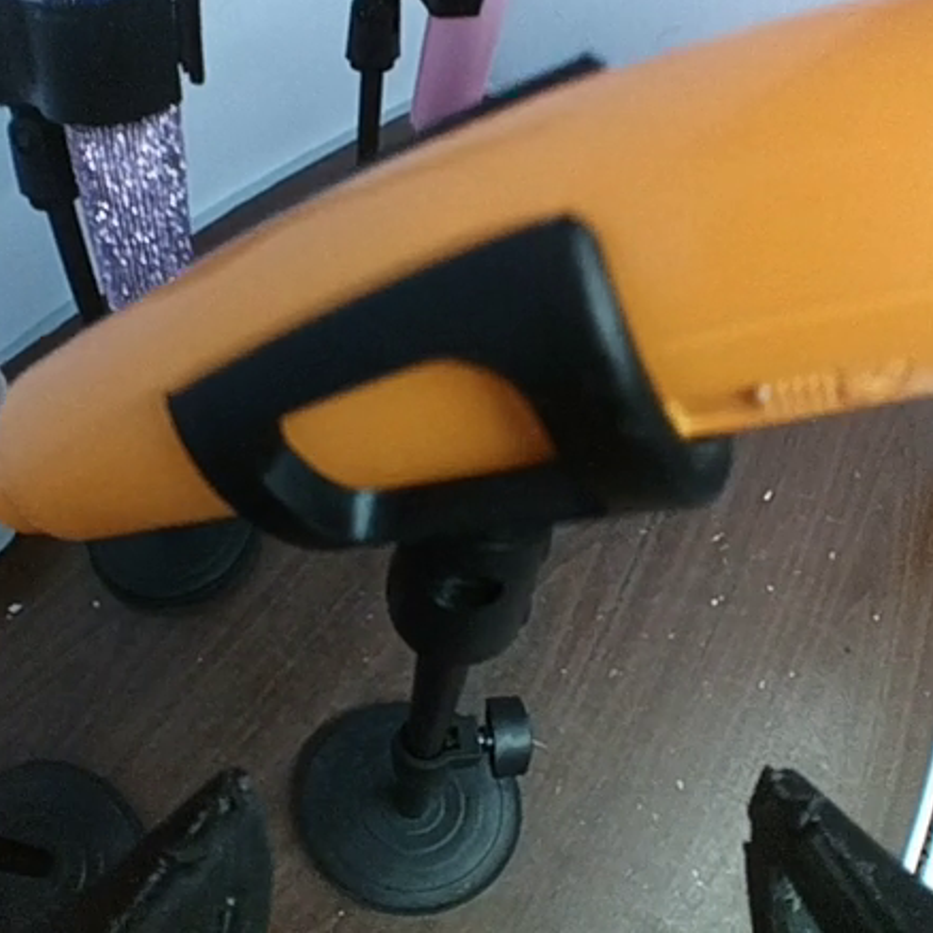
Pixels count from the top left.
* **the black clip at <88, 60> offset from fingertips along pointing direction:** 11.3cm.
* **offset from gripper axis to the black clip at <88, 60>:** 11.1cm to the left; 11.7cm up.
